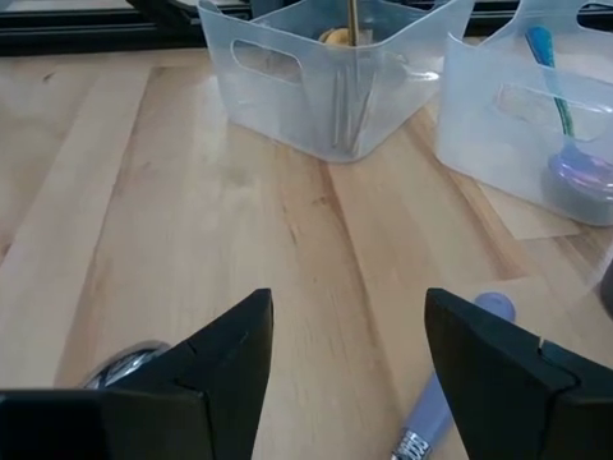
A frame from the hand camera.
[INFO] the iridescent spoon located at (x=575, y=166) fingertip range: 7 inches
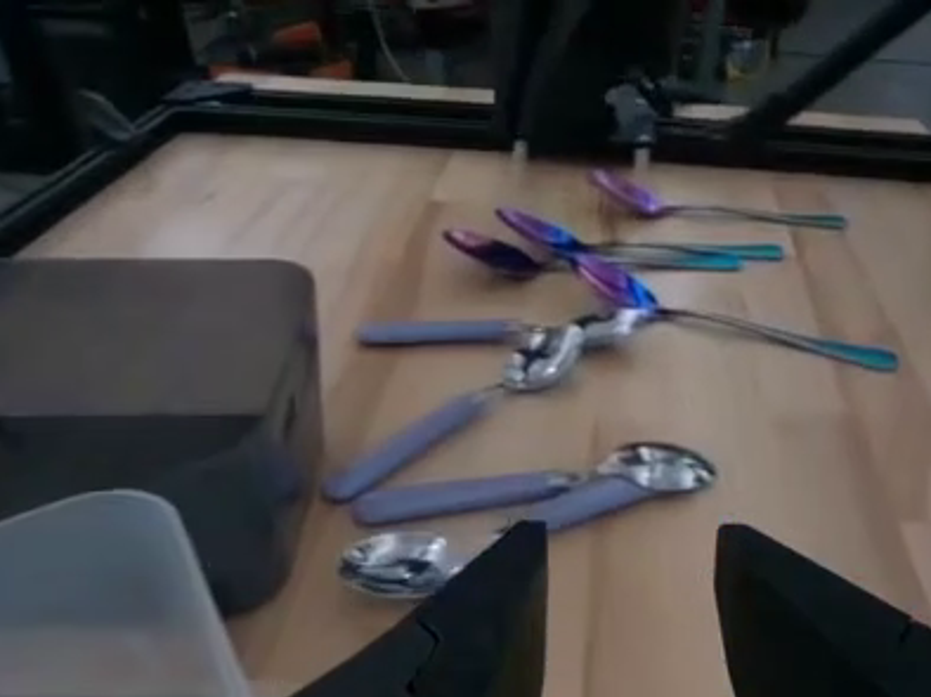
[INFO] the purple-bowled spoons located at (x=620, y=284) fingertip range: 15 inches
